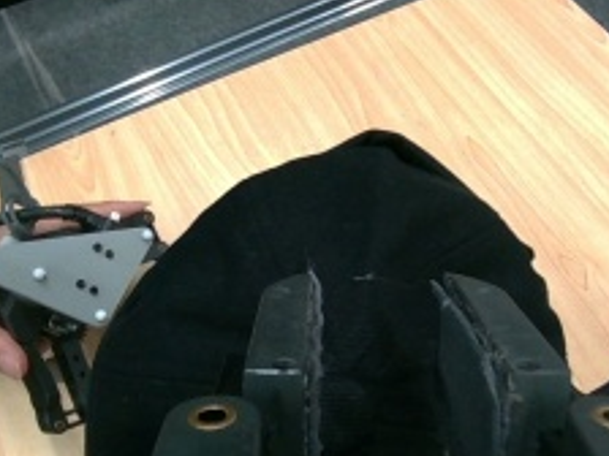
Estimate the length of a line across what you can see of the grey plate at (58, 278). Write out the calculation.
Physical size ≈ 3.7 cm
Edges: (56, 238), (64, 313)
Size in pixels = √((64 − 56)² + (313 − 238)²) = 75 px
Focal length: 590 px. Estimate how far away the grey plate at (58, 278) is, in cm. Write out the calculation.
Depth = focal length × physical size ÷ size in pixels = 590 × 3.7 ÷ 75 = 29.1 cm
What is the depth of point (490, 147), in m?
0.48
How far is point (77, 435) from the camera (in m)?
0.38
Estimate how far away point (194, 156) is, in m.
0.48
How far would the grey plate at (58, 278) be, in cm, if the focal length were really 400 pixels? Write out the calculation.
Depth = focal length × physical size ÷ size in pixels = 400 × 3.7 ÷ 75 = 19.7 cm
